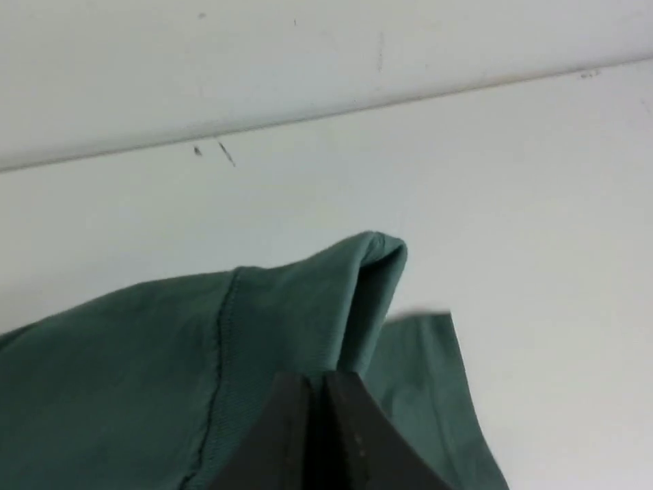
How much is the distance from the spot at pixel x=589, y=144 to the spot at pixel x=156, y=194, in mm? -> 290 millimeters
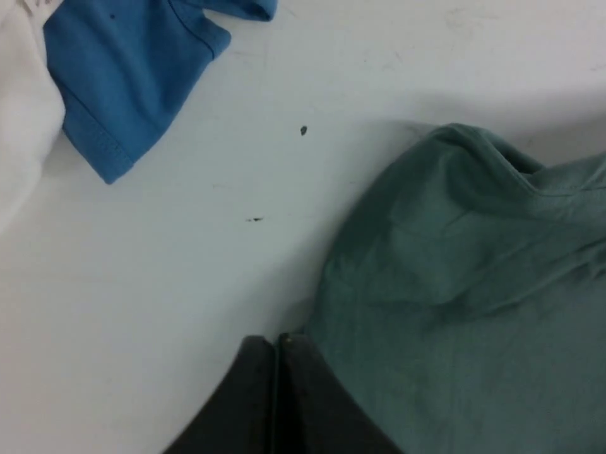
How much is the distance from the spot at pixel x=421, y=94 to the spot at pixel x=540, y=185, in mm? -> 74 millimeters
